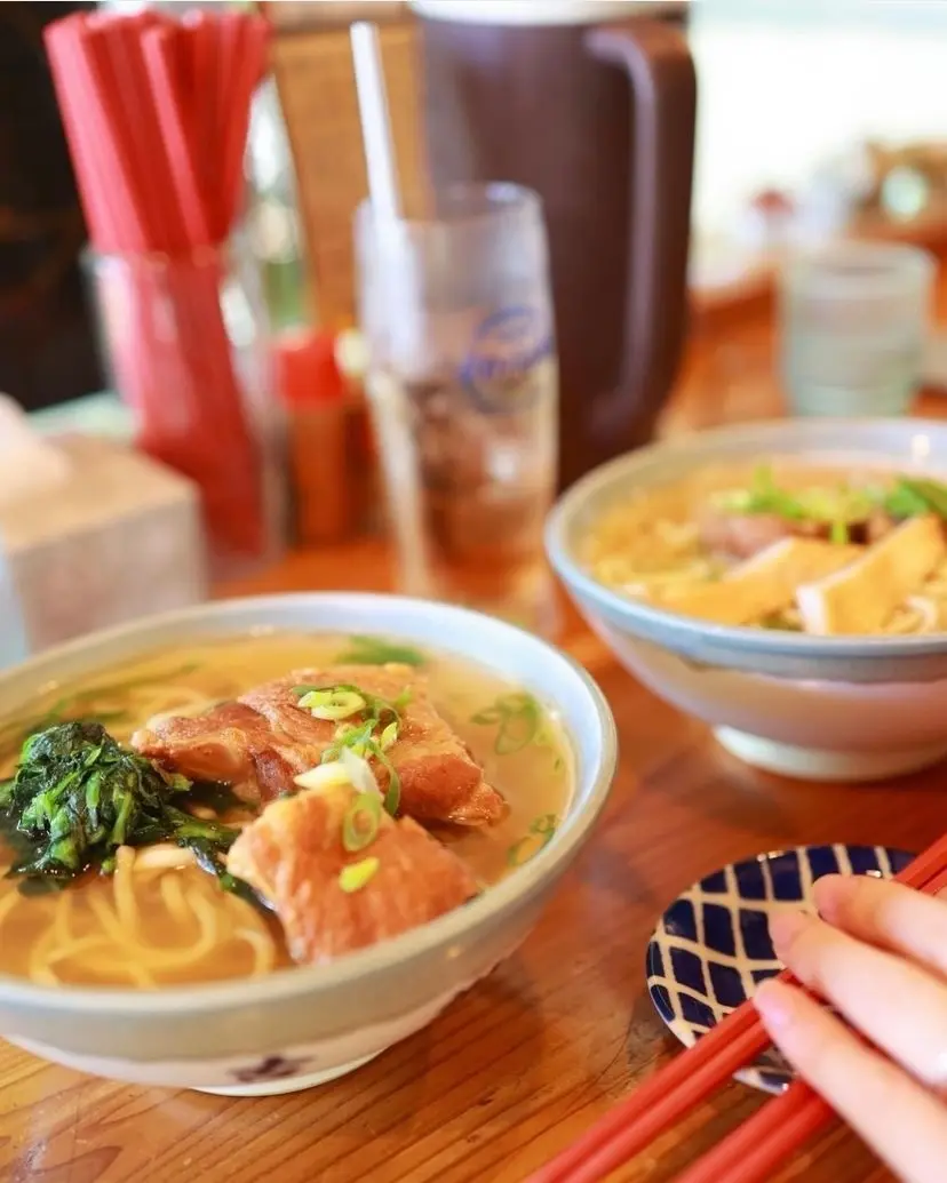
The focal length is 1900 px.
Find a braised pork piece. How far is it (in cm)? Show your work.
Position in the image: (316, 733)
Opposite edges: (135, 733), (479, 768)
Span in pixels = √((479 - 135)² + (768 - 733)²) = 346 px
Physical span ≈ 8.8 cm
Depth = focal length · physical span / span in pixels = 1900 · 8.8 / 346 = 48.3 cm
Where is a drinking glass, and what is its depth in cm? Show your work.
Position in the image: (466, 393)
Opposite edges: (447, 191), (483, 609)
Span in pixels = √((483 - 447)² + (609 - 191)²) = 420 px
Physical span ≈ 14.3 cm
Depth = focal length · physical span / span in pixels = 1900 · 14.3 / 420 = 64.7 cm
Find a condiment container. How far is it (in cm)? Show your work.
Position in the image: (318, 438)
Opposite edges: (304, 329), (331, 542)
Span in pixels = √((331 - 304)² + (542 - 329)²) = 215 px
Physical span ≈ 7.9 cm
Depth = focal length · physical span / span in pixels = 1900 · 7.9 / 215 = 69.8 cm
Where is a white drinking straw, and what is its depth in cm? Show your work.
Position in the image: (390, 258)
Opposite edges: (366, 22), (413, 594)
Span in pixels = √((413 - 366)² + (594 - 22)²) = 574 px
Physical span ≈ 19.6 cm
Depth = focal length · physical span / span in pixels = 1900 · 19.6 / 574 = 64.9 cm
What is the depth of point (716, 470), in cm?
64.6
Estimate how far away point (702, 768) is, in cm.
56.9
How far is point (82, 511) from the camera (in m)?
0.61
